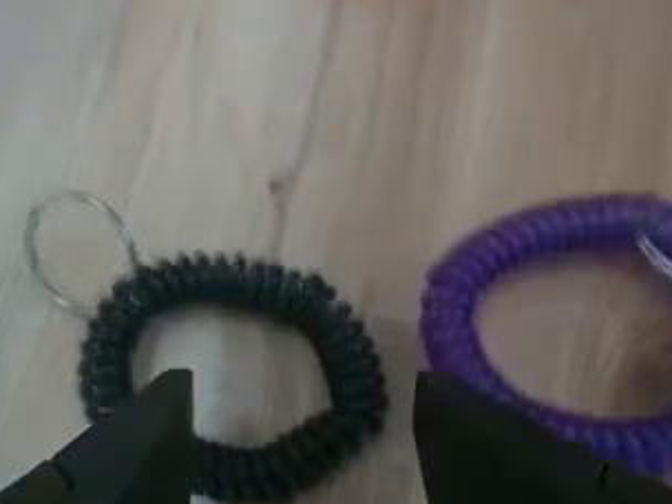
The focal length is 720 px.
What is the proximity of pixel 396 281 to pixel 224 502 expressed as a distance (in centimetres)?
5.3

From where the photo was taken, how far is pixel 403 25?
0.165m

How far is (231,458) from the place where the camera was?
12.6cm

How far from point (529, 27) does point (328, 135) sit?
0.050m

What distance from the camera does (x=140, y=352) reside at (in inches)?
5.47

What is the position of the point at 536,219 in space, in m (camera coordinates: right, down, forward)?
(0.037, -0.006, 0.140)

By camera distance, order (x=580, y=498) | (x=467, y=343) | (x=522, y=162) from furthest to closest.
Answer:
1. (x=522, y=162)
2. (x=467, y=343)
3. (x=580, y=498)

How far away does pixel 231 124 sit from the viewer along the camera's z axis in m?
0.158

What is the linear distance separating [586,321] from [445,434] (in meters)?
0.054

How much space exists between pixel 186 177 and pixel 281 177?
0.021 m

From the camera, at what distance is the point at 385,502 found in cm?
12.6

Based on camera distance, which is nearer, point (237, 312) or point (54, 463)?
point (54, 463)

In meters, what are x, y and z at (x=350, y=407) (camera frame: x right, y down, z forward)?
(0.002, 0.028, 0.128)

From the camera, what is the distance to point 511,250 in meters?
0.138

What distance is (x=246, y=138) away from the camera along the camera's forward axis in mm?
156

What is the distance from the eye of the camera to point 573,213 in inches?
5.54

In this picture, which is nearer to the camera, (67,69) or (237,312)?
(237,312)

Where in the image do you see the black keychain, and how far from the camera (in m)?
[233,374], 0.136 m
